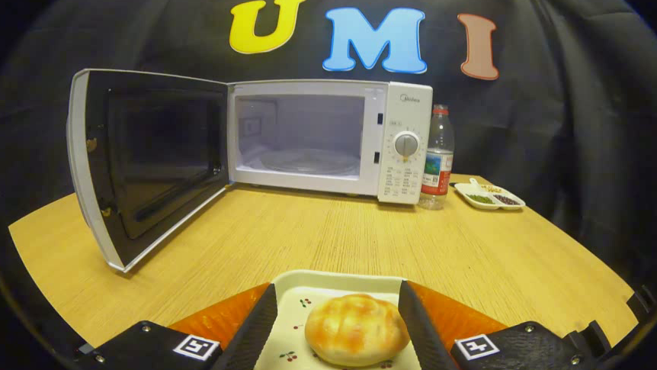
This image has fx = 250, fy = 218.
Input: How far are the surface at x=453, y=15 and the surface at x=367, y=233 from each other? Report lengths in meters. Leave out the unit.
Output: 0.855
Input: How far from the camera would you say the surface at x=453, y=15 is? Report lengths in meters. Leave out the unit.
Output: 0.570
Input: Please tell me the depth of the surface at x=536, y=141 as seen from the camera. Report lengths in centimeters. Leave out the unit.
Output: 61.9
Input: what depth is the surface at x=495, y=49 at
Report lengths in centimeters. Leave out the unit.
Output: 58.2
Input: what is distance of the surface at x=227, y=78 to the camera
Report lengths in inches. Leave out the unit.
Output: 31.3
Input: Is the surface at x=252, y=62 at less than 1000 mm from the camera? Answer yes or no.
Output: yes
